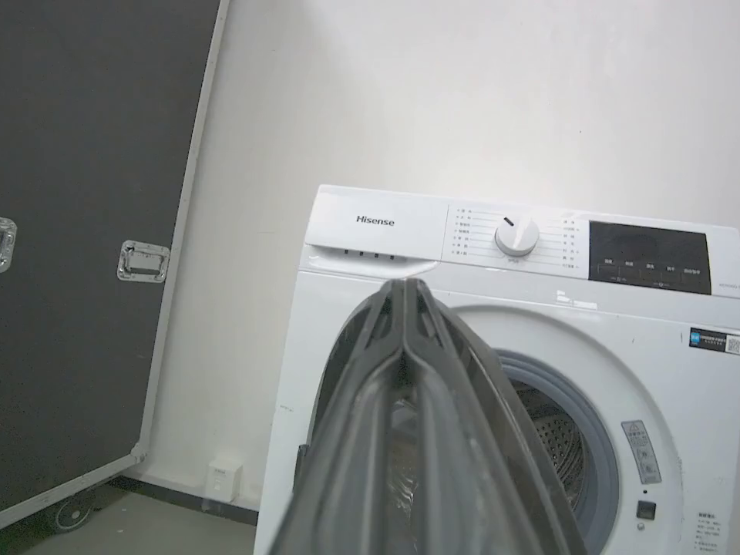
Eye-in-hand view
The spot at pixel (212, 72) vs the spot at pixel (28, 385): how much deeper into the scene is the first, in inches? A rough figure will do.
14 inches.

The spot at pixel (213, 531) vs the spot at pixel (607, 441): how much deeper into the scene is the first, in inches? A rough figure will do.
25 inches.

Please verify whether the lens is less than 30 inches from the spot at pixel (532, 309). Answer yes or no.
Yes.

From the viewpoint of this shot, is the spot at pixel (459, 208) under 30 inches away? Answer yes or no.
Yes.

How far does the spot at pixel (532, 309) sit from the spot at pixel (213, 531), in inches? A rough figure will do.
43 inches.

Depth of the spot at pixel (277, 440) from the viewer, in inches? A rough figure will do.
21 inches.

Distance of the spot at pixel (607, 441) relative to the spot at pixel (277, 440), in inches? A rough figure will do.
17 inches.

